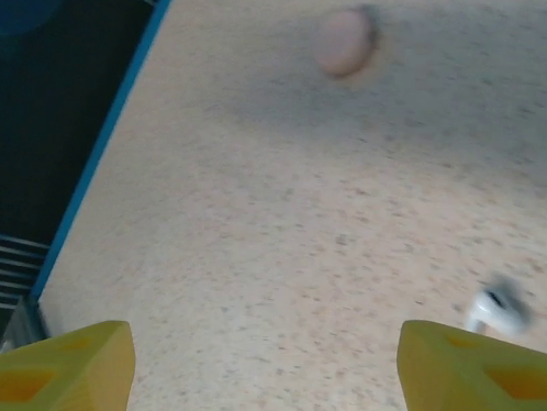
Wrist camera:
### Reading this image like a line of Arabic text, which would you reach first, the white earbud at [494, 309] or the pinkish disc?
the white earbud

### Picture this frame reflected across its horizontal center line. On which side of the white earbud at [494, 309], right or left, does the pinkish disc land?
left

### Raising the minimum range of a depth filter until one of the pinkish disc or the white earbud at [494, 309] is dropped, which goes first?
the white earbud

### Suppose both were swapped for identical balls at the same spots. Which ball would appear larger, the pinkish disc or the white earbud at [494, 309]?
the white earbud

